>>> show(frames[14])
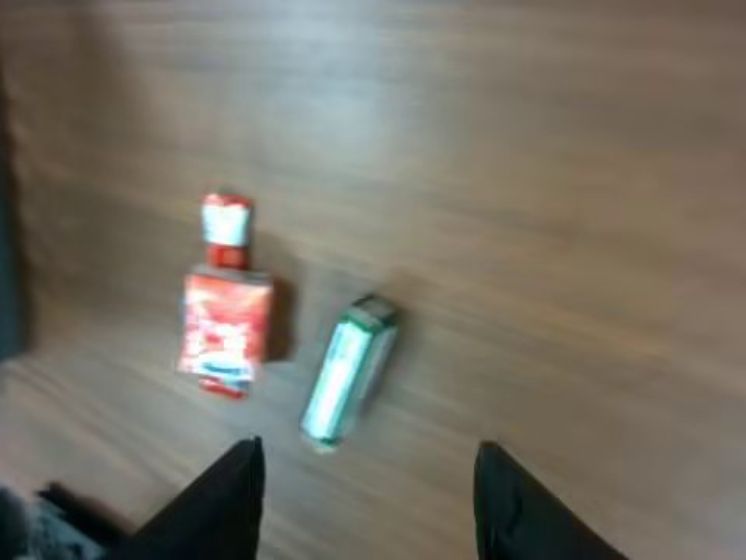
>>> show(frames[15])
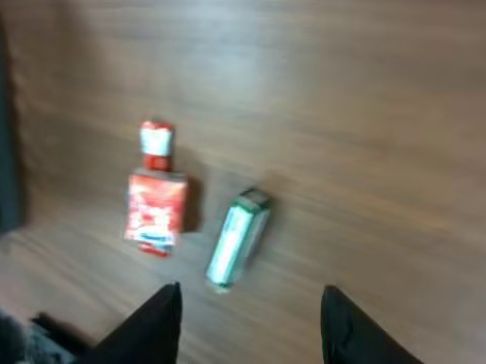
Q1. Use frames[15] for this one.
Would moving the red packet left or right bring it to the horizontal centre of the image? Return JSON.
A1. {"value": "right"}

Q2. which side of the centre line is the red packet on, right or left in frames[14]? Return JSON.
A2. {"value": "left"}

